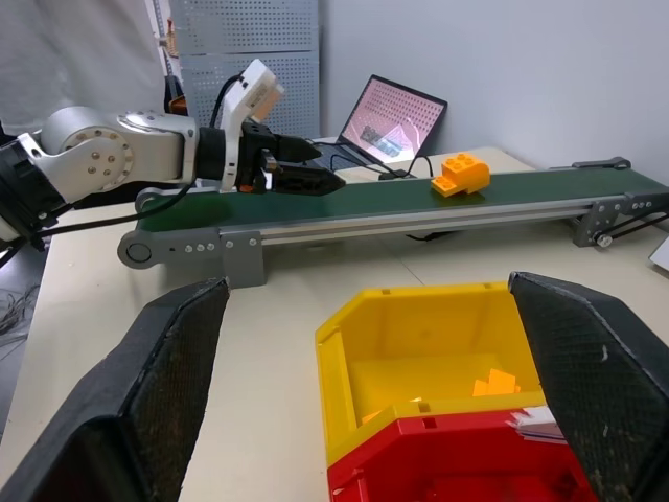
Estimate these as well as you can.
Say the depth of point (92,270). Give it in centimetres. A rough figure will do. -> 47 cm
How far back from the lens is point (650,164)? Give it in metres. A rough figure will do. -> 0.60 m
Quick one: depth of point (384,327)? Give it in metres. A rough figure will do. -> 0.34 m
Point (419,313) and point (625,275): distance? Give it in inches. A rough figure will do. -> 13 in
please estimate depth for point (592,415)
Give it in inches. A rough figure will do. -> 3 in
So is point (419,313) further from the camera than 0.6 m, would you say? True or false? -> False
